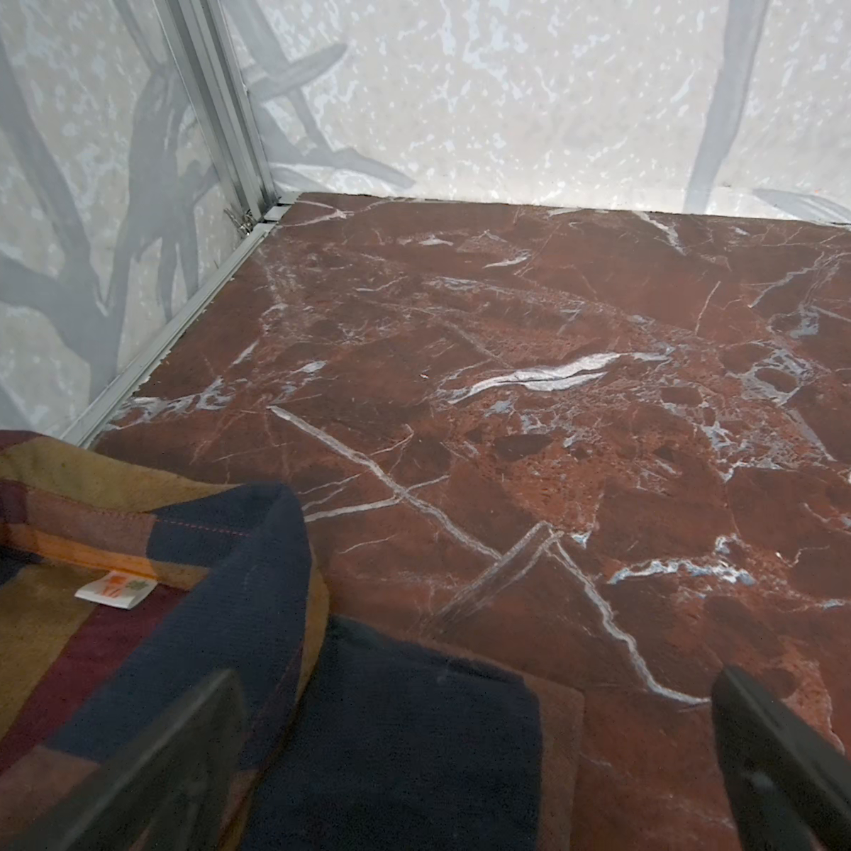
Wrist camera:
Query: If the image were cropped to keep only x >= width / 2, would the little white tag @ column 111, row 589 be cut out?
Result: yes
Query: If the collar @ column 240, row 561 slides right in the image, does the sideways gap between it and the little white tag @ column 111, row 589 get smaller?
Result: no
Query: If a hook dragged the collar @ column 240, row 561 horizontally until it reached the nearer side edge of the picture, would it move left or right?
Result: left
